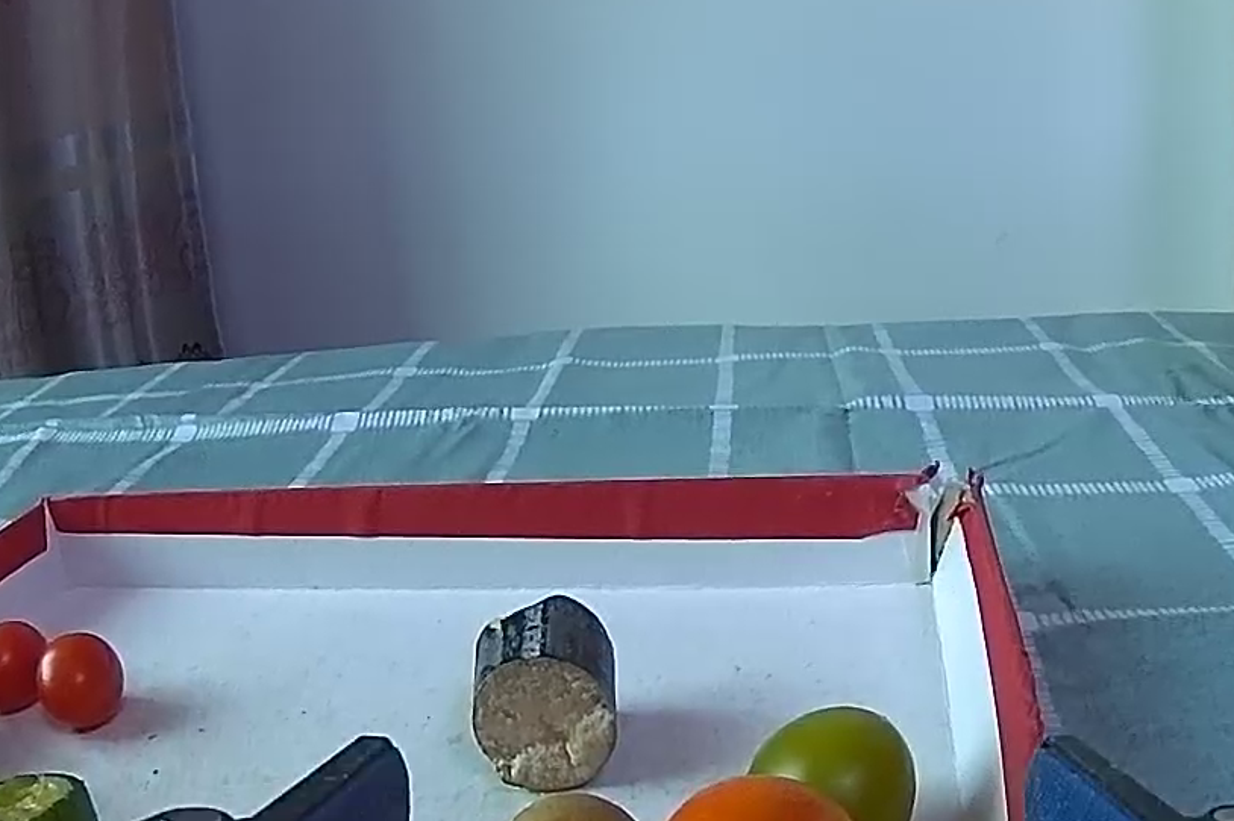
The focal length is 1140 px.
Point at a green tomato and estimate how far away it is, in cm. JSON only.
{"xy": [852, 755], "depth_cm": 22.0}
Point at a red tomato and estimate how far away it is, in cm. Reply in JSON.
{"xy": [78, 665], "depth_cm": 27.4}
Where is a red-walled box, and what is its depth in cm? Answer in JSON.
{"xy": [272, 624], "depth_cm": 33.3}
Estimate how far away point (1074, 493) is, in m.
0.408
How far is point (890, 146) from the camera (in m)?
1.075
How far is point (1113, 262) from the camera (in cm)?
104.3
